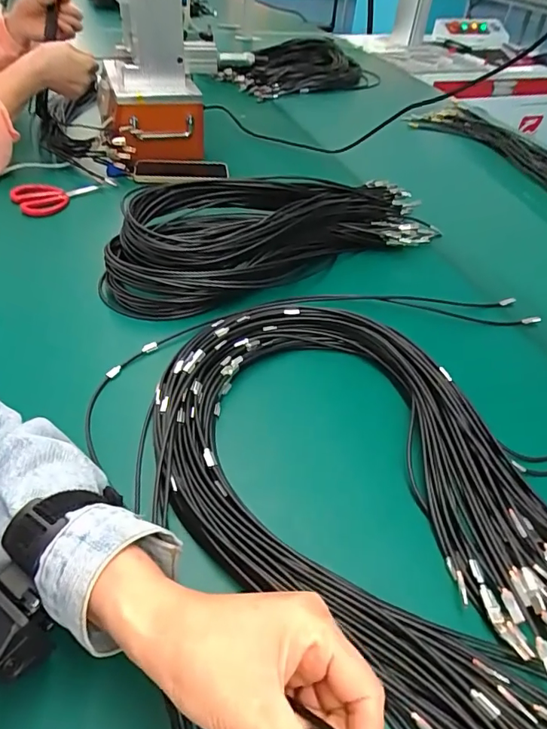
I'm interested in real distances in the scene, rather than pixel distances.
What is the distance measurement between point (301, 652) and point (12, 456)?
0.703 feet

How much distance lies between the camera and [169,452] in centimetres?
40.2

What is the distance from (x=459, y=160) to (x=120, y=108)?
0.741 m

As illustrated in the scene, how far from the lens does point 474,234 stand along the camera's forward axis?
1.126 meters

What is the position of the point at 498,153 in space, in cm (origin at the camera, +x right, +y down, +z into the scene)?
(50.5, -47.4, 105.3)

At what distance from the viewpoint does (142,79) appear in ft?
2.767

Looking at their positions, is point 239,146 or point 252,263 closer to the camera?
point 252,263

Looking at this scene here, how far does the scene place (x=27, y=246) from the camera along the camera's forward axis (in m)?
0.950

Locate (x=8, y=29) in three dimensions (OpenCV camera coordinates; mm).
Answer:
(-524, -662, 928)

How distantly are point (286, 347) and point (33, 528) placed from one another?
1.079ft

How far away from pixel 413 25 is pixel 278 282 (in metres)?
1.928

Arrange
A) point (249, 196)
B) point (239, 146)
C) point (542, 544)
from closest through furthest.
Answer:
point (542, 544), point (249, 196), point (239, 146)

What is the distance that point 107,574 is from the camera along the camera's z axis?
0.772ft

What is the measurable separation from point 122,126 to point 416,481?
0.790 m

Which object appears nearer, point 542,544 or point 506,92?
point 542,544

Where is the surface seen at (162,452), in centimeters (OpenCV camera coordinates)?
(-9.6, 7.6, 40.5)

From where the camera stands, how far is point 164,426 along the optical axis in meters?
0.418

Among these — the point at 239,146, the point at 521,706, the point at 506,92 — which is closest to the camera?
the point at 521,706

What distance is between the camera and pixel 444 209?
111.9cm

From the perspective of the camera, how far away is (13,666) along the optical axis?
0.806 feet

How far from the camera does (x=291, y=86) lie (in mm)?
1375

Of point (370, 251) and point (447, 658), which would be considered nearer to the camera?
point (447, 658)

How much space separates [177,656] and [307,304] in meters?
0.417
